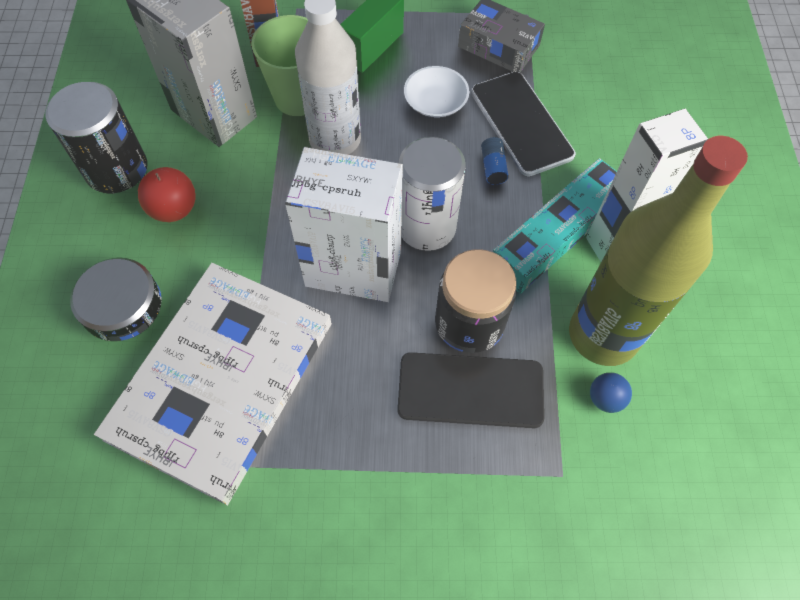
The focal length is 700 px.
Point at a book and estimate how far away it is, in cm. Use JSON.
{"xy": [216, 382], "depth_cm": 69.2}
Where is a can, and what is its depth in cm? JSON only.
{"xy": [97, 136], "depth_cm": 73.2}
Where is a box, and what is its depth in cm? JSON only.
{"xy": [197, 63], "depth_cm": 73.6}
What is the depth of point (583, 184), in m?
0.783
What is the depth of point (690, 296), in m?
0.766
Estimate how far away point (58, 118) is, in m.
0.728
